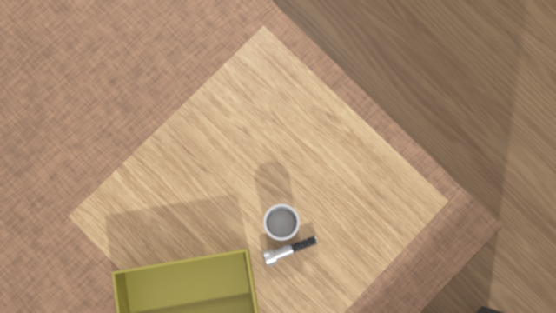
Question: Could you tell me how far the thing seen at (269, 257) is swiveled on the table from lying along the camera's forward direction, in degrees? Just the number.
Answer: 65

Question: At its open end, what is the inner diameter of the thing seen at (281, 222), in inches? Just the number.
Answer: 1.7

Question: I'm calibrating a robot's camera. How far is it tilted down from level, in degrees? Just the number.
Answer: 82

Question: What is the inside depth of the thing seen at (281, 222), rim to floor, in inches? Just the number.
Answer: 1.9

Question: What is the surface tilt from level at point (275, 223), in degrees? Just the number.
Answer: 0

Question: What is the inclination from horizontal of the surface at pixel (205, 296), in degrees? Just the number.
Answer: 0

